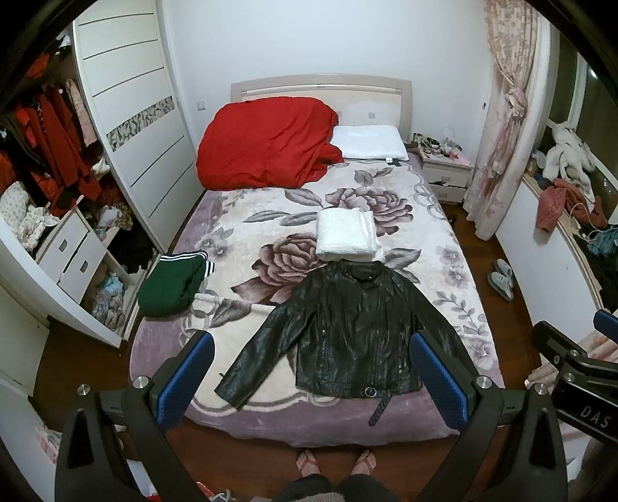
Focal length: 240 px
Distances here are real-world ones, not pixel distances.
Operator: How far would I have to move to get from the point at (167, 196) to the point at (144, 326) in a straight line?
Robot: Approximately 101.9cm.
Operator: Length of the straight line joining the point at (295, 460) and the point at (235, 247)?
Robot: Approximately 90.6cm.
Operator: Given 110cm, is the point at (184, 182) nearer the camera than that?
Robot: No.
